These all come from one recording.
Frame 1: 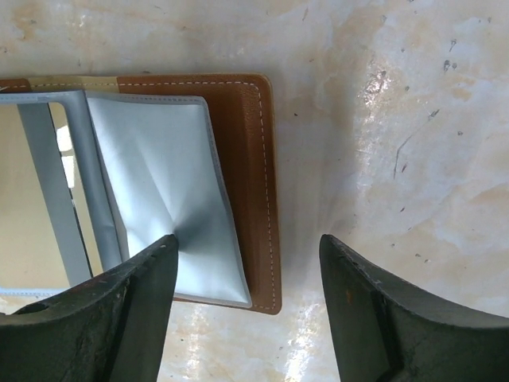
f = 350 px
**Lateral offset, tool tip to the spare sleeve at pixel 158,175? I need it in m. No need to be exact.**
0.04 metres to the left

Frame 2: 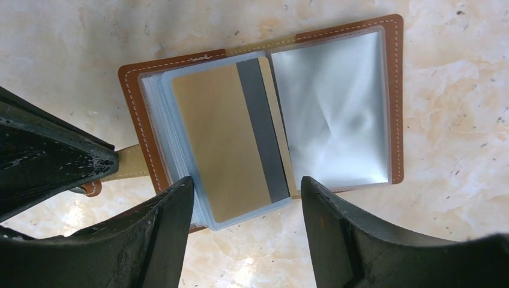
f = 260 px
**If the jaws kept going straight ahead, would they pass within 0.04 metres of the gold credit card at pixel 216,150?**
yes

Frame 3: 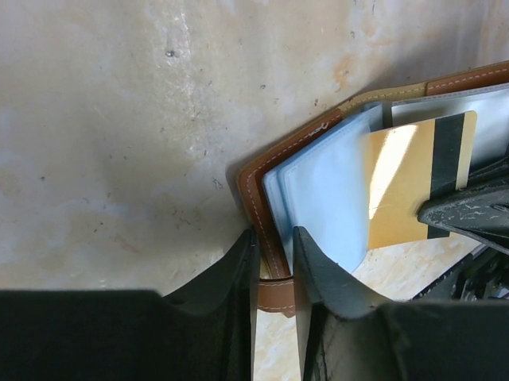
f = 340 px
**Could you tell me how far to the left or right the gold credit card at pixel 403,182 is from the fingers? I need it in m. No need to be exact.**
0.07 metres to the right

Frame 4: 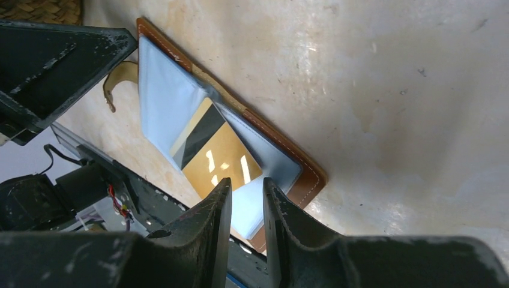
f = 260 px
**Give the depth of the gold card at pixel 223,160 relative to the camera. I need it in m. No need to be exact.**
0.16 metres

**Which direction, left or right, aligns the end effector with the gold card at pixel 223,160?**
left

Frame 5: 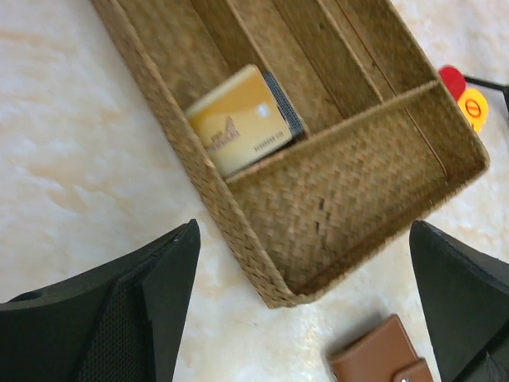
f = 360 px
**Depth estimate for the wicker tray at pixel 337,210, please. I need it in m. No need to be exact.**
0.34 metres

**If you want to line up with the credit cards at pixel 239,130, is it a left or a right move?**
left

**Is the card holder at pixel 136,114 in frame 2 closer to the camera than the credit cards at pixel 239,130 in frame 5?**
yes

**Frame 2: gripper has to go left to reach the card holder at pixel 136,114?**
yes

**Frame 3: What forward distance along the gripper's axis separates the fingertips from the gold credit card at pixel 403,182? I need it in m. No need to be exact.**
0.04 metres

